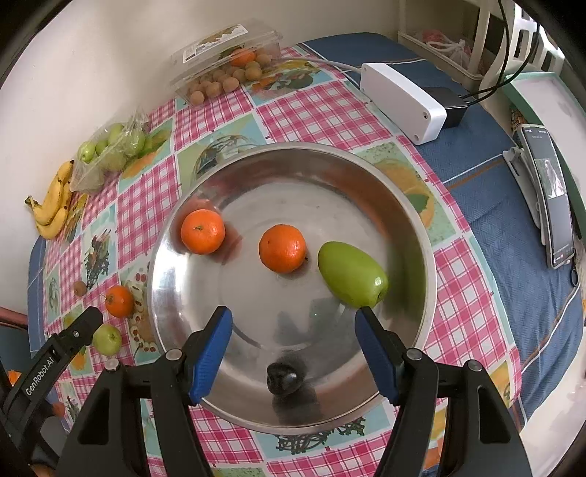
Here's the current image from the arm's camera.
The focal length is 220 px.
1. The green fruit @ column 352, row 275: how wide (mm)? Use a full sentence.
A grasp on the green fruit @ column 352, row 275 requires a jaw opening of about 36mm.
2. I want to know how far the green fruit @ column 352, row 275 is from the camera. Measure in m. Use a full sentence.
From the viewpoint of this photo, the green fruit @ column 352, row 275 is 0.141m away.
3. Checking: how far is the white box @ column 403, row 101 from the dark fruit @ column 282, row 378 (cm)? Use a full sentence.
The dark fruit @ column 282, row 378 lies at a distance from the white box @ column 403, row 101 of about 27.2cm.
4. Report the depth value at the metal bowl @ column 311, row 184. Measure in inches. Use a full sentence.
Relative to the camera, the metal bowl @ column 311, row 184 sits at a depth of 7.6in.
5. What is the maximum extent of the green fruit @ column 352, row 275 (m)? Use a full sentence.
Physically, the green fruit @ column 352, row 275 is about 0.056m in length.
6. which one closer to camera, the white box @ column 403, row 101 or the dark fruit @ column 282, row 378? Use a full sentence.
Of the two, the white box @ column 403, row 101 and the dark fruit @ column 282, row 378, the one nearest the camera is the dark fruit.
